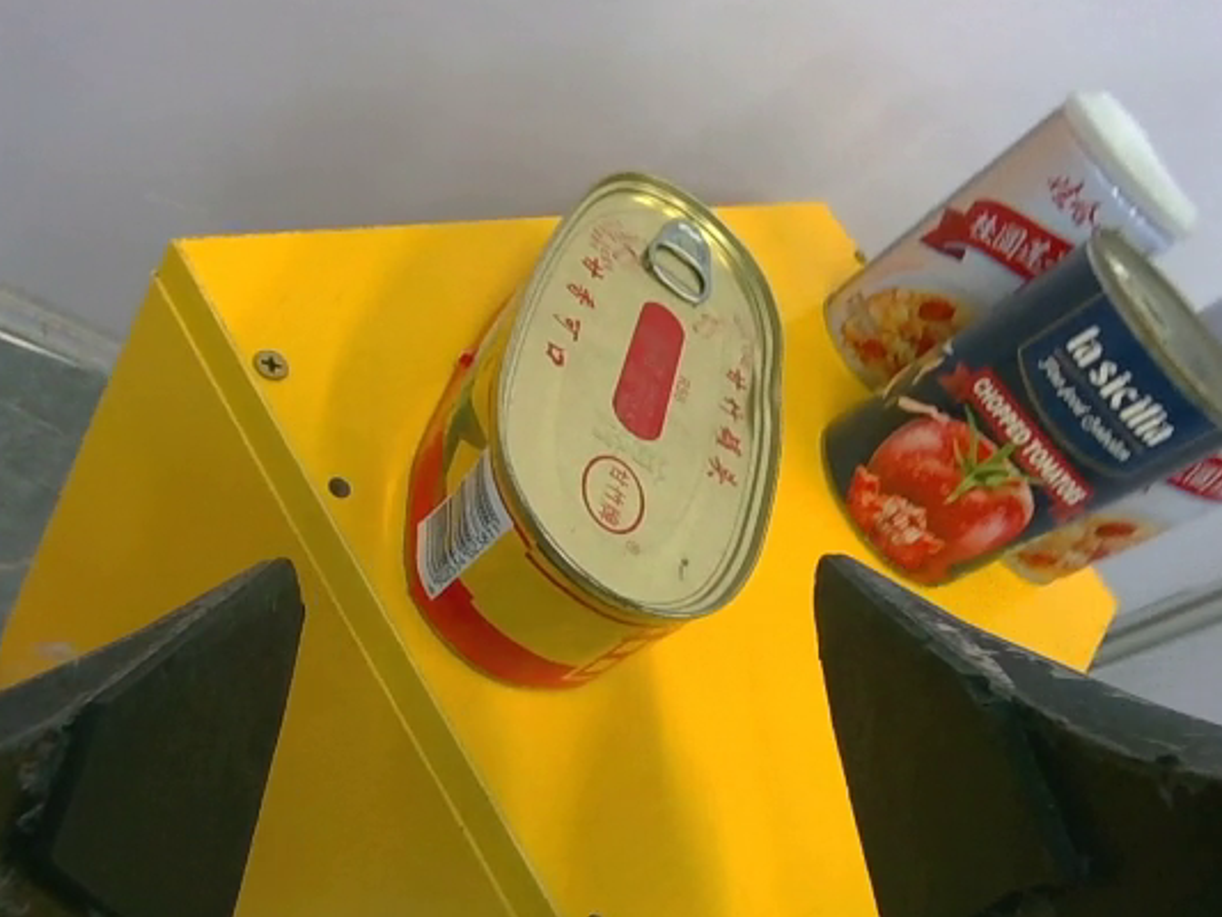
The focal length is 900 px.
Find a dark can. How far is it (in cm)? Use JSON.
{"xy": [1090, 388], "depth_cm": 24.9}
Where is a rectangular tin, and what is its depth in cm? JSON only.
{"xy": [594, 471], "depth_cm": 18.0}
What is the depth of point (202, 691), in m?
0.109
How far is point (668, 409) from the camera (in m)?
0.207
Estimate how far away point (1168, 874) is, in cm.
6.1
